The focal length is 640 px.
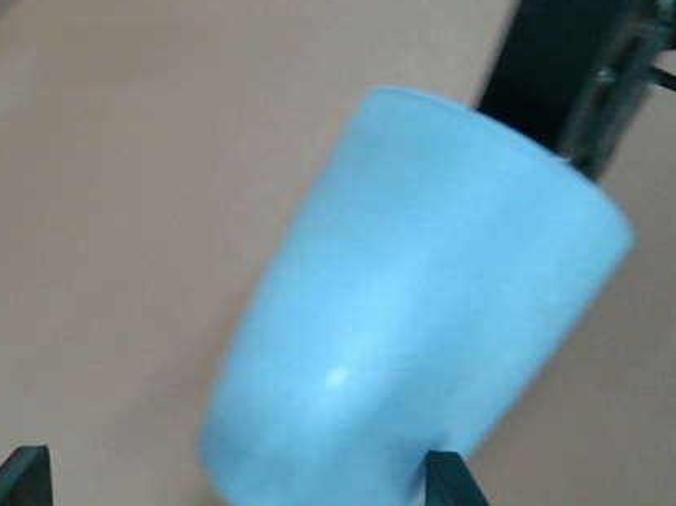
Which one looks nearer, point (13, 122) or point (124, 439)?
point (124, 439)

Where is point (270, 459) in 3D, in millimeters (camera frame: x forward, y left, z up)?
(151, 16, -49)

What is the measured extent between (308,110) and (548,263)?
19.23 inches

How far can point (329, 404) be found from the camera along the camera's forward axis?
0.486 feet

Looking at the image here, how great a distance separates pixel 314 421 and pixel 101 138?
50.5 cm

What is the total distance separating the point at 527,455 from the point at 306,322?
486 mm

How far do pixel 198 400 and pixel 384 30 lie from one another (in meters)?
0.399

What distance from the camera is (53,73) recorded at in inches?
23.04

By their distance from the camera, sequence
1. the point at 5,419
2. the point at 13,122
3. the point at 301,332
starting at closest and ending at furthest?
the point at 301,332 → the point at 5,419 → the point at 13,122

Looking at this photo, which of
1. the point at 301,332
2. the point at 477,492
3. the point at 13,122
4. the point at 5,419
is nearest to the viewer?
the point at 477,492

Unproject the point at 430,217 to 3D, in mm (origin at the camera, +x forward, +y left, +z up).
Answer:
(148, -21, 8)

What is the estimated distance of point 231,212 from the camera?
0.583 metres

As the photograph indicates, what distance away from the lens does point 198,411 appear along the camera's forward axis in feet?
1.795

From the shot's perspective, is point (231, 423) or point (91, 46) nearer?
point (231, 423)

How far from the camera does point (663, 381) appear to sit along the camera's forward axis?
609 millimetres

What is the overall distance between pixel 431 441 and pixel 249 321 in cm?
5.5

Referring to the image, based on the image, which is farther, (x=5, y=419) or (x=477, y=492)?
(x=5, y=419)

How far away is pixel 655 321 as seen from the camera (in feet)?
2.029

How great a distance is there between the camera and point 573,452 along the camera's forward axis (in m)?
0.585

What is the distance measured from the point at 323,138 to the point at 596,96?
1.488 ft

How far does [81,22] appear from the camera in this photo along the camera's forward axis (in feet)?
1.965

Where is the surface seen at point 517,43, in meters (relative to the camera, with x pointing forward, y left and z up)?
(0.166, -0.045, 0.053)

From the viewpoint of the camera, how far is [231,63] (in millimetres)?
611
